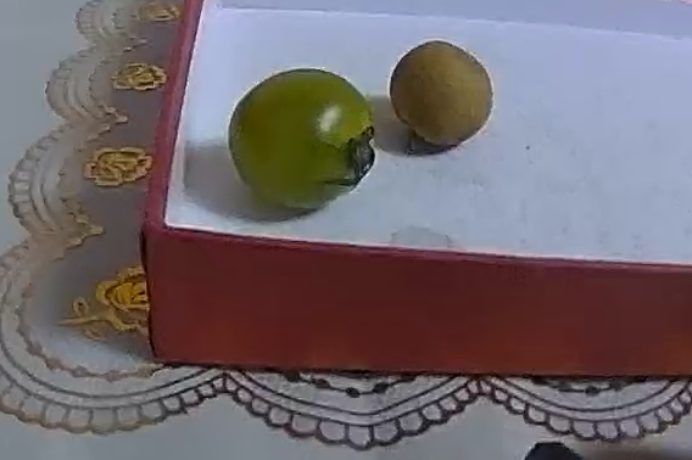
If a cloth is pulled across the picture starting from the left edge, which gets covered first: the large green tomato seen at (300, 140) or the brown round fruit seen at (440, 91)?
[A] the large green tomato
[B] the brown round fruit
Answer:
A
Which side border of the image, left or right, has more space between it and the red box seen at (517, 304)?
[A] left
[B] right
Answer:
A
